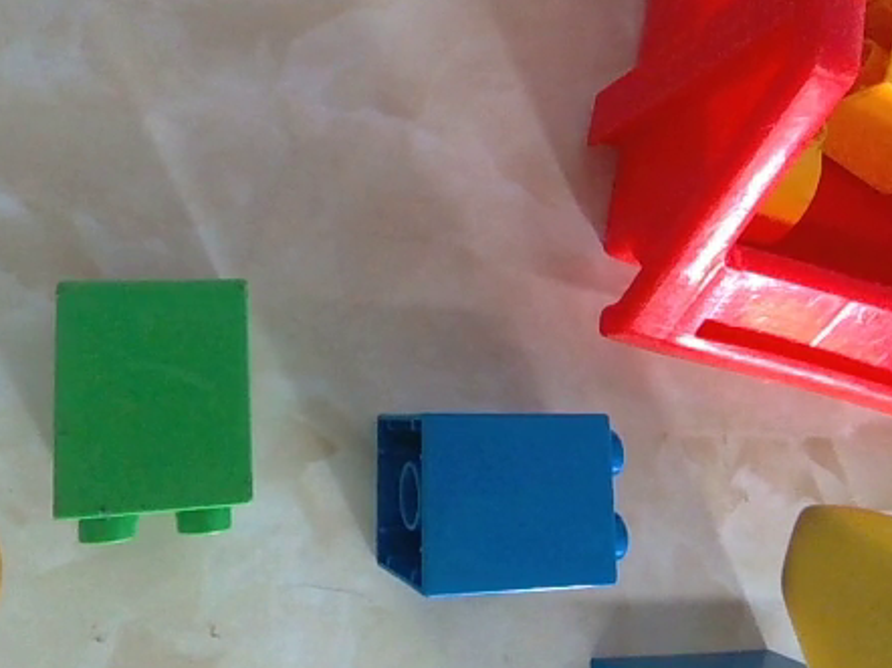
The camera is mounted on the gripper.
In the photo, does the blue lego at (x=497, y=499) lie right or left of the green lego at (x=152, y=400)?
right
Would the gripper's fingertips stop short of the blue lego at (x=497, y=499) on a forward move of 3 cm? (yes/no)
yes
